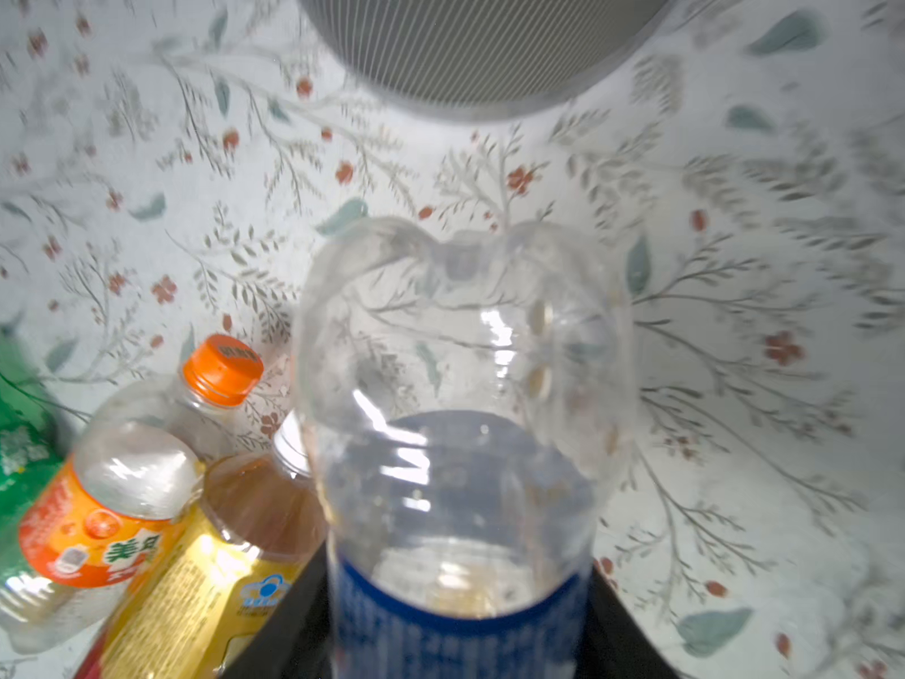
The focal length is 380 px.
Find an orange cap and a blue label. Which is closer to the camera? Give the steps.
Orange cap: at (224, 366), depth ≈ 17.3 cm
Blue label: at (382, 647), depth ≈ 6.1 cm
Compare the depths: 6.1 < 17.3
Closer: blue label
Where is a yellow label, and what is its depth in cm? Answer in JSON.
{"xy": [208, 595], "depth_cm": 14.2}
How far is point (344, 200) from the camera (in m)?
0.212
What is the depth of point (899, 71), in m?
0.168
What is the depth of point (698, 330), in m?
0.175
